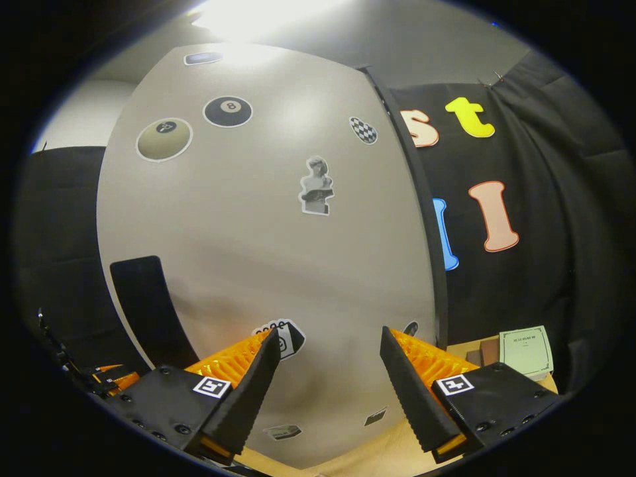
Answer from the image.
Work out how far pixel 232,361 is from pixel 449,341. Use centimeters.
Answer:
~86.3 centimeters
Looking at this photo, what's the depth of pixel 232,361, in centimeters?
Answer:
~9.0 centimeters
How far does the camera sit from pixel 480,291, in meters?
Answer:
~0.583 meters
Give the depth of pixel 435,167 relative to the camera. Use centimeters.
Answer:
~64.9 centimeters
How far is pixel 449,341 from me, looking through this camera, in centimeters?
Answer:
~62.0 centimeters
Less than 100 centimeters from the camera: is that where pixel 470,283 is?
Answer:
Yep
